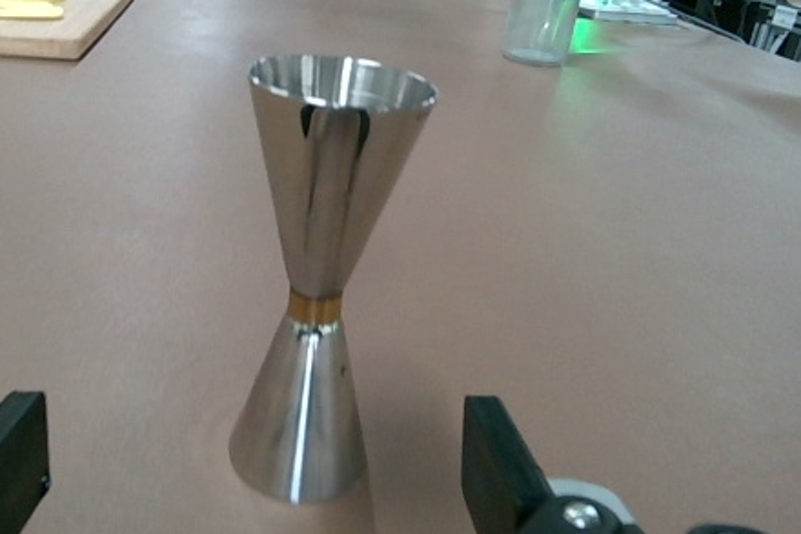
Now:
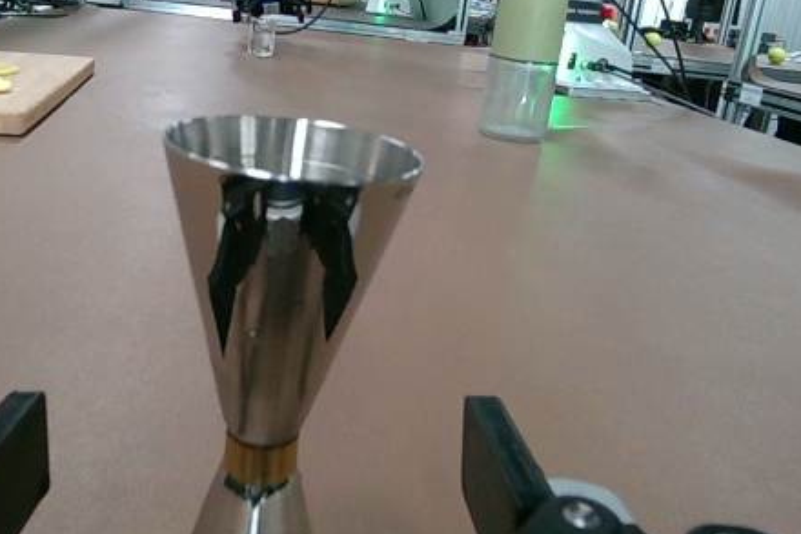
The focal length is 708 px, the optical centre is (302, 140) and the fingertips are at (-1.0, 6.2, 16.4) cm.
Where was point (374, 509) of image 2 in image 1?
[398, 361]
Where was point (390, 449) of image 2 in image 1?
[413, 319]
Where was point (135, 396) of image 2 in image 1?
[205, 277]
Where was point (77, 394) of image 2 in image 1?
[157, 275]
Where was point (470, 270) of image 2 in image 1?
[488, 182]
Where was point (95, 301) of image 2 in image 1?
[163, 204]
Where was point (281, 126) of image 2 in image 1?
[332, 64]
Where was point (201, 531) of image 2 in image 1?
[271, 358]
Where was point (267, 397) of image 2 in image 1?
[322, 263]
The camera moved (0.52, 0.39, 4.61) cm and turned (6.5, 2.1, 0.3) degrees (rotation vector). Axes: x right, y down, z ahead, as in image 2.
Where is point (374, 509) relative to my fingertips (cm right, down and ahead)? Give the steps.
Match in image 1: (398, 361)
Lens distortion: small
Without the rotation = (398, 361) rotated by (-6.5, -2.1, -0.3) degrees = (377, 451)
Shift in y = 451 - 509 = -58 px
Pixels from centre = 451 - 140 = 311 px
Depth = (focal length * move down - pixels from centre * move ahead) / shift = (708 * 0.39 - 311 * 4.61) / (-58) = (276.12 - 1433.71) / (-58) = -1157.59 / (-58) = 20.0 cm
Right of the camera = (x - centre x) * depth / focal length = (374 - 302) * 20.0 / 708 = 2.0 cm
Down from the camera = (y - centre y) * depth / focal length = (509 - 140) * 20.0 / 708 = 10.4 cm
Offset = (right, down, depth) - fingertips = (2.0, 10.4, 20.0) - (-1.0, 6.2, 16.4) = (3.0, 4.2, 3.6) cm
Between the fingers? no
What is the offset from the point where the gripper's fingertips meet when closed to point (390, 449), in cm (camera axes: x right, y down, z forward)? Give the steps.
Match in image 1: (413, 319)
Lens distortion: small
Without the rotation = (413, 319) rotated by (-6.5, -2.1, -0.3) degrees = (391, 406)
Shift in y = 406 - 449 = -43 px
Pixels from centre = 406 - 140 = 266 px
Depth = (focal length * move down - pixels from centre * move ahead) / shift = (708 * 0.39 - 266 * 4.61) / (-43) = (276.12 - 1226.26) / (-43) = -950.14 / (-43) = 22.1 cm
Right of the camera = (x - centre x) * depth / focal length = (390 - 302) * 22.1 / 708 = 2.7 cm
Down from the camera = (y - centre y) * depth / focal length = (449 - 140) * 22.1 / 708 = 9.6 cm
Offset = (right, down, depth) - fingertips = (2.7, 9.6, 22.1) - (-1.0, 6.2, 16.4) = (3.7, 3.4, 5.7) cm
Between the fingers? no
